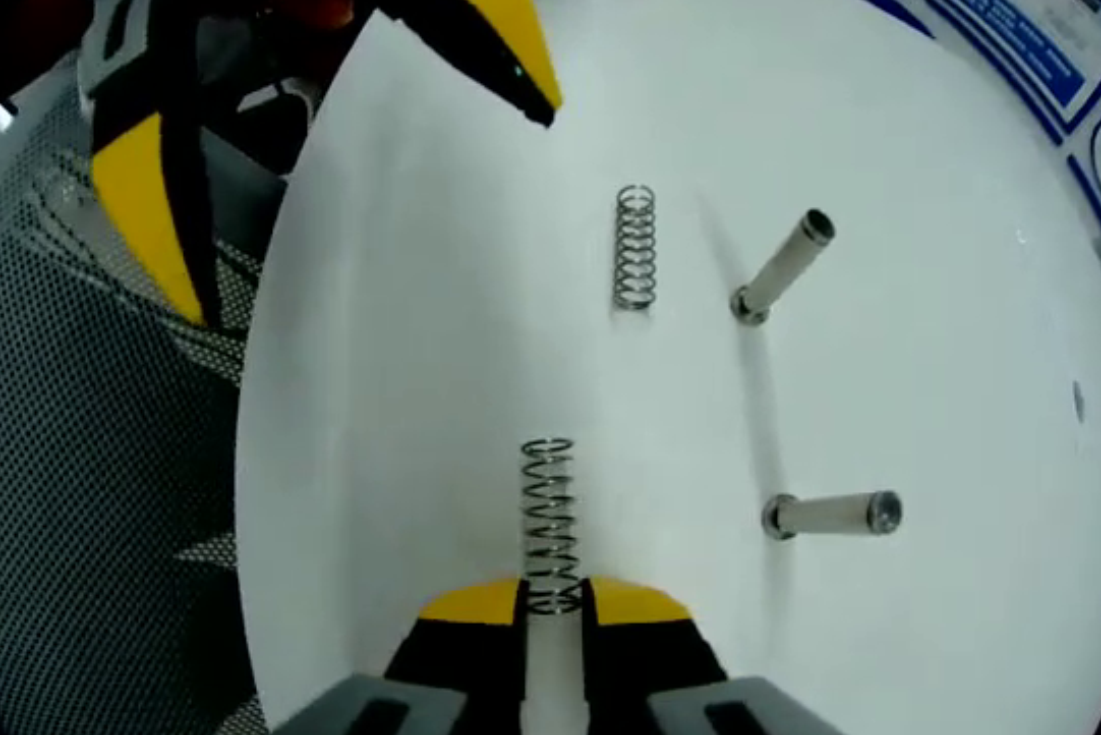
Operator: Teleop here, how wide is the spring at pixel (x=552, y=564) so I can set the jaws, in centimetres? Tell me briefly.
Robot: Best guess: 1.6 centimetres.
